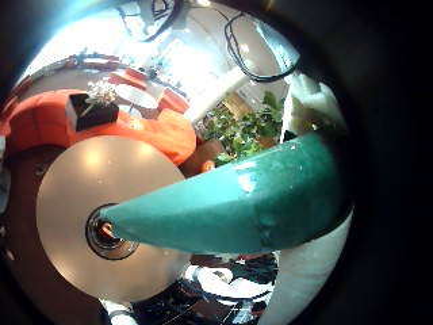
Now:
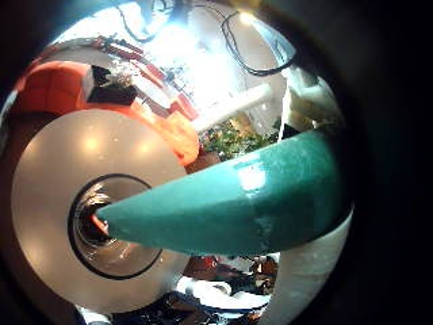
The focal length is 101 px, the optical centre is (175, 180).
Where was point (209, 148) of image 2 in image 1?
[206, 136]
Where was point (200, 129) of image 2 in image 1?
[193, 120]
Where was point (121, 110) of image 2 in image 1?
[109, 130]
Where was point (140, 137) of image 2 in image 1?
[130, 152]
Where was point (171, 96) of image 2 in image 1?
[157, 95]
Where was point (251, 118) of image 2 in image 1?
[243, 96]
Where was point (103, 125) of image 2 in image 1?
[96, 153]
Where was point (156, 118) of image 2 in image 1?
[146, 123]
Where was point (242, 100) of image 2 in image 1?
[229, 81]
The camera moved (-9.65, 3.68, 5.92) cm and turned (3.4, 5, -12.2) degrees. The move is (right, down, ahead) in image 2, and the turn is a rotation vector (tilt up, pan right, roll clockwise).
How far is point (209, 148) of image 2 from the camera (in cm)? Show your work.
Same point in image 1: (206, 136)
Lens distortion: small
With the camera's turn undone = (206, 136) rotated by (-3.4, -5, 12.2) degrees = (204, 150)
Disparity in x = 204 − 209 = -5 px, too small to triangulate
Estimated depth ≈ 309.6 cm
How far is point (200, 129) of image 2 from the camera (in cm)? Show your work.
Same point in image 1: (193, 120)
Lens distortion: too large to triangulate
Estimated depth ≈ 276.7 cm
